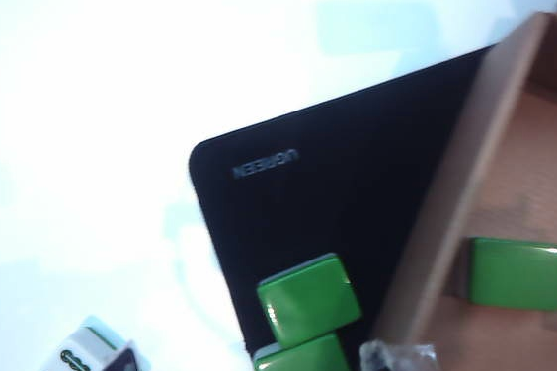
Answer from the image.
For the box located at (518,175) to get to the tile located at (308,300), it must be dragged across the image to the left.
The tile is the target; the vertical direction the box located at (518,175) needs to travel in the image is down.
